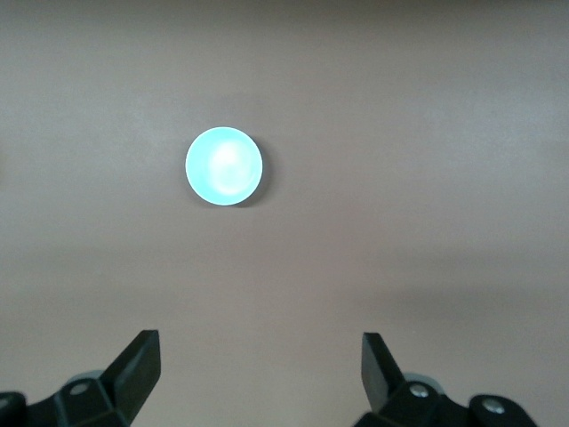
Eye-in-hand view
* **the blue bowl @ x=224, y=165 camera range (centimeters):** 56.3
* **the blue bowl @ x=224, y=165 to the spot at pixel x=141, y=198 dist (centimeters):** 15.7
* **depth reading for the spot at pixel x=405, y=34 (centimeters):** 53.6
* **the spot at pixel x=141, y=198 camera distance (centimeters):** 58.6
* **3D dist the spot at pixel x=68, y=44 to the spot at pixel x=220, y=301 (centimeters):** 49.6
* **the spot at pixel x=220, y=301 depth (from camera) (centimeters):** 60.0
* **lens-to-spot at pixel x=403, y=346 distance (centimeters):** 59.4
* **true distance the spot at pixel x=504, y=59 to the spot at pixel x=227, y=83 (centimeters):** 44.0
